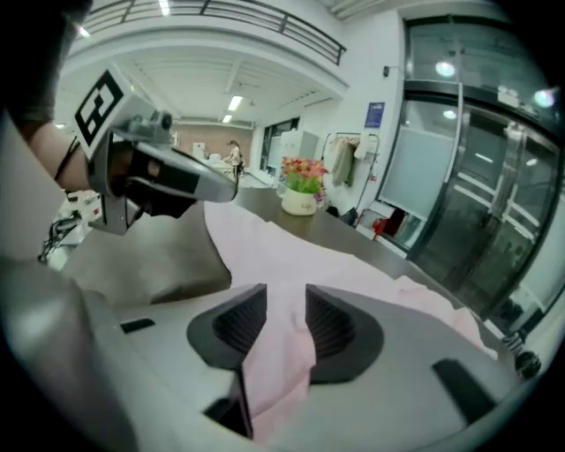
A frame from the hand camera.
Input: Tell me how far into the scene the surface at (x=282, y=297) sits, measured from the camera. In centimeters, please. No need to be exact. Don't use digits.
Output: Seventeen centimetres
Input: what depth is the surface at (x=244, y=146) at
In centimeters, please. No need to be exact. Don't use digits.
Output: Six hundred twenty centimetres
Input: So how far away from us is the surface at (x=357, y=192) in this picture? In centimeters, please. No need to be exact. Don't use digits.
Output: Two hundred two centimetres
Input: Find the real distance, not the image one, between the surface at (x=212, y=183) and the surface at (x=265, y=107). In centimeters, please. No need to be exact. Don't use digits.
Output: Five hundred thirty-one centimetres
